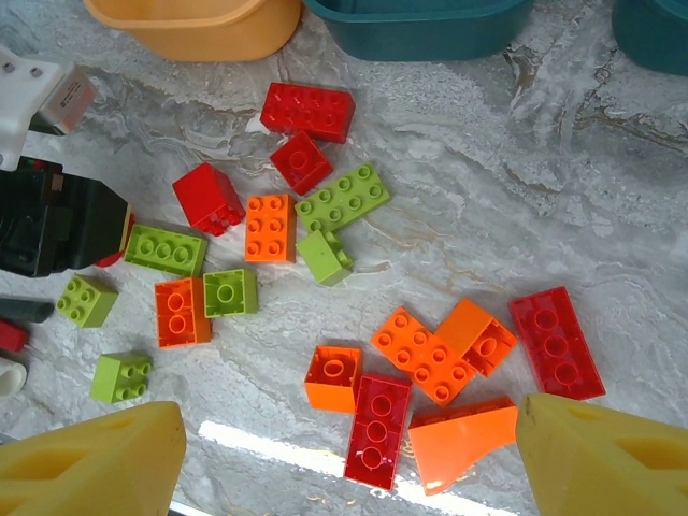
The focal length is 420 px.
How wide does the hand have to open to take the long lime green brick located at [359, 192]? (Unit: cm) Answer: 3.2
I'd like the real length of the long lime green brick located at [359, 192], please. (Unit: cm) Answer: 6.1
What's the z-distance of the orange brick located at [271, 219] from the camera? (Unit: cm) Answer: 29.7
How wide does the hand have to open to take the orange brick located at [271, 219]? (Unit: cm) Answer: 3.4
How far are the red lego located at [543, 316] and the orange container located at [180, 29] from each other? (Unit: cm) Answer: 30.3
How long would a straight line from the orange brick located at [271, 219] to the long lime green brick located at [359, 192] be? (Unit: cm) Answer: 6.5
